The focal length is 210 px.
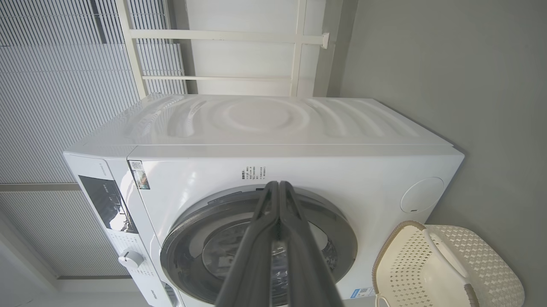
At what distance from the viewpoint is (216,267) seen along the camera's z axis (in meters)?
0.571

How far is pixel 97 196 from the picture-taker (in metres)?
0.438

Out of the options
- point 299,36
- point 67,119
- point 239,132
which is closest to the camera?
point 239,132

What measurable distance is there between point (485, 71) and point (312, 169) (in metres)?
0.421

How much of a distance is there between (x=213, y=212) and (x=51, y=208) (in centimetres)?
207.6

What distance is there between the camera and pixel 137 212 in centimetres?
45.2

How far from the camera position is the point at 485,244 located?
399mm

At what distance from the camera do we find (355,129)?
0.534m

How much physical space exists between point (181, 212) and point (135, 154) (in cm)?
15.0

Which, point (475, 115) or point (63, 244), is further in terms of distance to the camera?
point (63, 244)

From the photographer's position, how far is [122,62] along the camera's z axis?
1.219 metres

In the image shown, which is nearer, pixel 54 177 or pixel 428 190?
pixel 428 190

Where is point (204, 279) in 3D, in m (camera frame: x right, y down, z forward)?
(-0.182, 0.305, 0.572)

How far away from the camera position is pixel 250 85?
51.87 inches

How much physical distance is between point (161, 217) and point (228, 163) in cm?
21.0

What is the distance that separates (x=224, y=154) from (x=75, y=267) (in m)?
2.652

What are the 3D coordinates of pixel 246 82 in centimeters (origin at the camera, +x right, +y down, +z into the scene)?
(-15.0, -54.1, 130.9)

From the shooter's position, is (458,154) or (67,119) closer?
(458,154)

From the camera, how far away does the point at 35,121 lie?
1.345 meters

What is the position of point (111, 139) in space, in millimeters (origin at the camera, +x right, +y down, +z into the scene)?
(-333, -61, 436)

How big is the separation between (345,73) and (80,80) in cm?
155.5

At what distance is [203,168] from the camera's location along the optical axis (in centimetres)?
40.0

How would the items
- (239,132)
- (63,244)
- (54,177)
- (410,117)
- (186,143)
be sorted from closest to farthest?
(186,143) → (239,132) → (410,117) → (54,177) → (63,244)
